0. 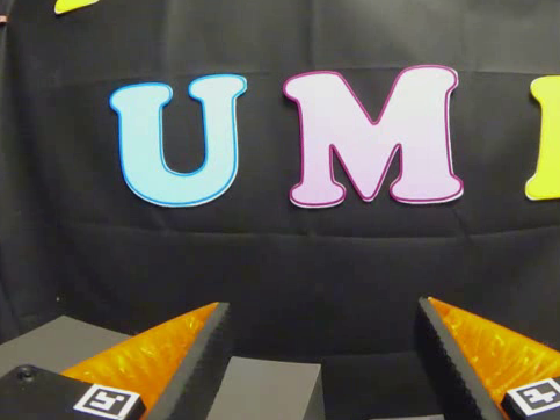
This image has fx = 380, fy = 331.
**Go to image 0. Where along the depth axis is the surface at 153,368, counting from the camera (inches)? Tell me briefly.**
Maybe 4.3 inches.

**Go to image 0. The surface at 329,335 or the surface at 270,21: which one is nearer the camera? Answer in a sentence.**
The surface at 270,21 sits closer.

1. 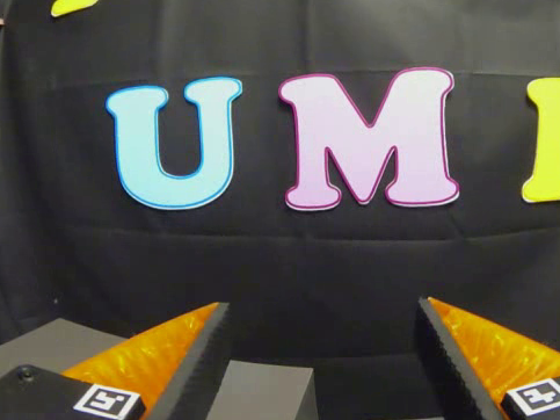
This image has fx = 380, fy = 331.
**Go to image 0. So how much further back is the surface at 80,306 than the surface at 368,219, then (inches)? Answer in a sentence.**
The surface at 80,306 is 7.1 inches farther back.

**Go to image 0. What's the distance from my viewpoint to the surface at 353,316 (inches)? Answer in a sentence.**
It's 32.1 inches away.

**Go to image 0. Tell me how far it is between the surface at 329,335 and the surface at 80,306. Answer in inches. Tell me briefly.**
26.9 inches

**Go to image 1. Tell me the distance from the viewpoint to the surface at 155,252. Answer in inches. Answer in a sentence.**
The surface at 155,252 sits about 33.9 inches away.

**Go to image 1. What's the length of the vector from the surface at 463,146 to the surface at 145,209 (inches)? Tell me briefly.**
Roughly 28.2 inches in a straight line.

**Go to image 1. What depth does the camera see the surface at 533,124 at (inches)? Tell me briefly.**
Around 26.3 inches.

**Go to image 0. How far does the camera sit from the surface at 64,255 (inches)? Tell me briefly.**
Roughly 36.4 inches from the viewpoint.

